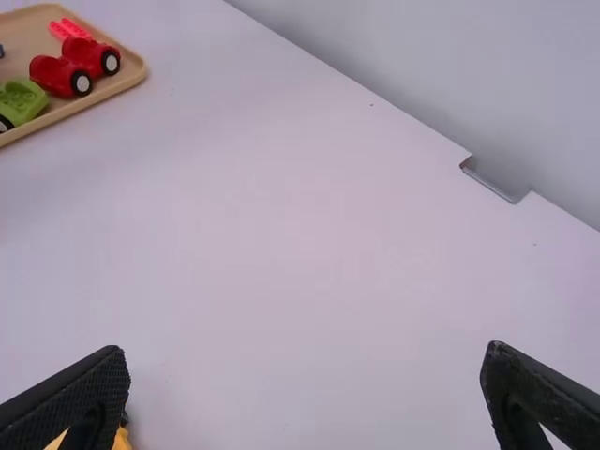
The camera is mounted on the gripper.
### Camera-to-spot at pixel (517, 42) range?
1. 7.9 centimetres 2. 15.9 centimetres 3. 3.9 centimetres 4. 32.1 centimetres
4. 32.1 centimetres

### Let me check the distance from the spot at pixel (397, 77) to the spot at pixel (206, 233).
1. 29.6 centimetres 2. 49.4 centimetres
1. 29.6 centimetres

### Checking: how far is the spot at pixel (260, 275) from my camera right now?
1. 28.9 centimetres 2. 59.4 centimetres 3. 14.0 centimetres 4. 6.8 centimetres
1. 28.9 centimetres

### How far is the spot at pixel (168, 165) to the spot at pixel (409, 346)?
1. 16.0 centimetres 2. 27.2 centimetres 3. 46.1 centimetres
2. 27.2 centimetres

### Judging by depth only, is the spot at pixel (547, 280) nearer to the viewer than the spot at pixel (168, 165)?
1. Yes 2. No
1. Yes

